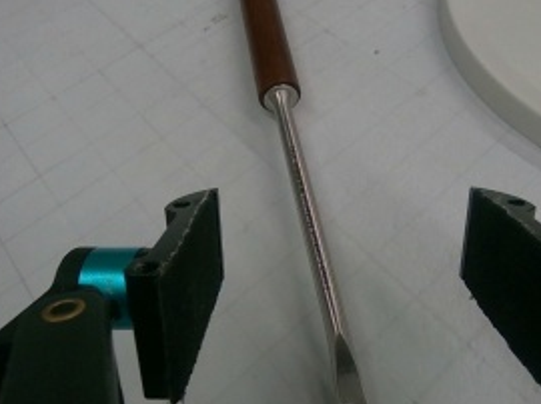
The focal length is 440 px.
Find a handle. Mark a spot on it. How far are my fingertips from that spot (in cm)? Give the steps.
Where the fingertips would meet: at (332, 228), depth ≈ 11.2 cm
Handle: at (261, 17), depth ≈ 19.3 cm
Forward = object depth - fingertip depth = 19.3 - 11.2 = 8.1 cm
Right of the fingertips ≈ -2.5 cm
Down from the fingertips ≈ -9.0 cm
Distance = √(forward² + right² + down²) = √(8.1² + (-2.5)² + (-9.0)²) = 12.4 cm
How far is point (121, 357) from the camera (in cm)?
12.2
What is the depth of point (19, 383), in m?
0.05
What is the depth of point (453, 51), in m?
0.19
